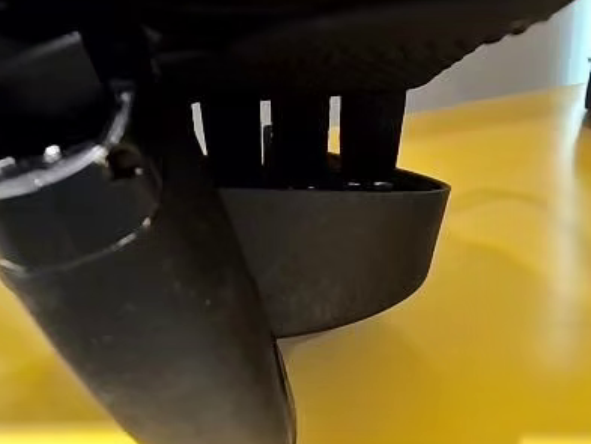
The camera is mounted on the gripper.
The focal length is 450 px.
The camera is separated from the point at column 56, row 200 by five centimetres.
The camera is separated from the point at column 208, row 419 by seven centimetres.
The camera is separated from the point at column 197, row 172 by seven centimetres.
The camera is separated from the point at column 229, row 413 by seven centimetres.
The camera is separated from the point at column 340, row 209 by nine centimetres.
